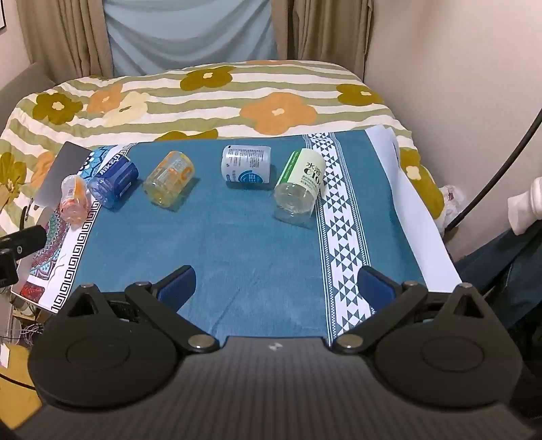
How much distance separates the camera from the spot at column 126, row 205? Close to 39.3 centimeters.
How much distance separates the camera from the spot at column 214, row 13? Close to 117.0 centimeters.
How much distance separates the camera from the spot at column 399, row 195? Close to 35.3 centimeters.
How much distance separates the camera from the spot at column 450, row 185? Close to 76.7 centimeters.
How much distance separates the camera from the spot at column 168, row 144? Close to 50.0 centimeters.
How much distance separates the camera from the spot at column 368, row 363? Close to 4.9 centimeters.
